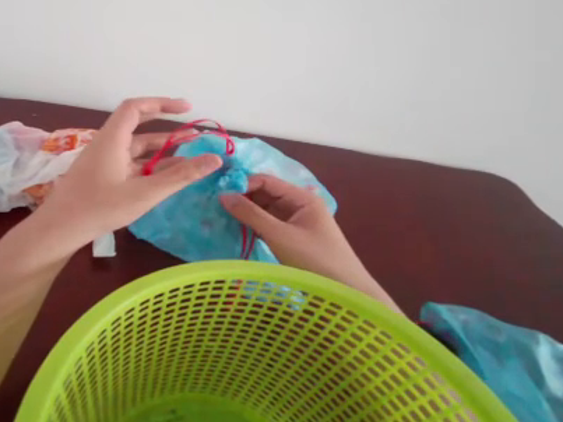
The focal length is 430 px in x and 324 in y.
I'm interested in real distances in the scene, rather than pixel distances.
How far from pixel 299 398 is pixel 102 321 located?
225 millimetres

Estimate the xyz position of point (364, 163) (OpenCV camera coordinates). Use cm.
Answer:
(16.7, -13.7, 98.2)

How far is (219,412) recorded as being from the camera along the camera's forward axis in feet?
1.556

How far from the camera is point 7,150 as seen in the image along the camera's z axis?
1.617ft

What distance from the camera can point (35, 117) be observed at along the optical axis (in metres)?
0.751

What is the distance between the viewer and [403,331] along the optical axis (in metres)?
0.350

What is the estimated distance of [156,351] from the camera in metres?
0.374

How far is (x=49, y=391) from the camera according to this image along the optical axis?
0.235 metres

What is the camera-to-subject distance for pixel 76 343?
25.5cm

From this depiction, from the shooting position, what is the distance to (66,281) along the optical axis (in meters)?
0.548

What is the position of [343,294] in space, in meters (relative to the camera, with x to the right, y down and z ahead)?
(0.037, 0.070, 0.349)

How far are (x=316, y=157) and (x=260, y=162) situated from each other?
1.362 feet

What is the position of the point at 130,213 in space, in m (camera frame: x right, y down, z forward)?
(-0.107, 0.005, 0.311)

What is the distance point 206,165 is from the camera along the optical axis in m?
0.335
